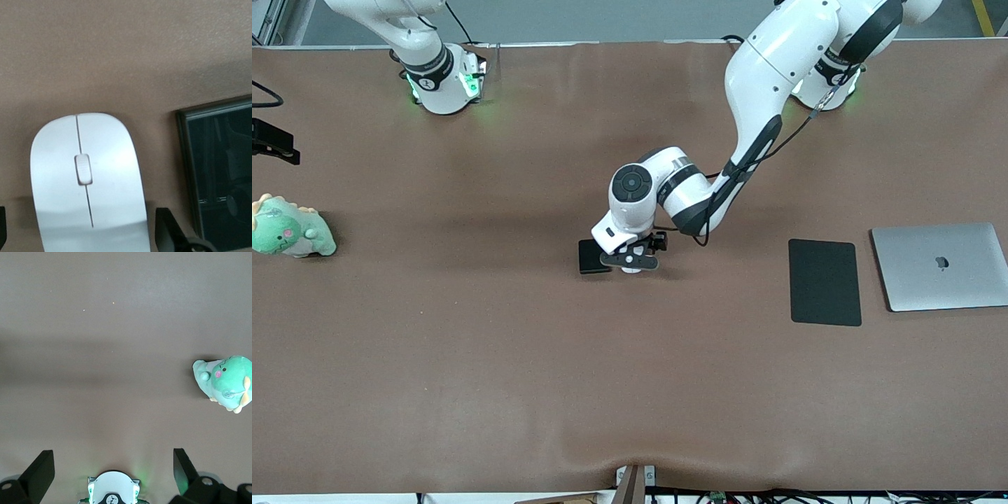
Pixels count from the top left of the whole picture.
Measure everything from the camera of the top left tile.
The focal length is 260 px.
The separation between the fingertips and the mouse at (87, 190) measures 2.0 inches.
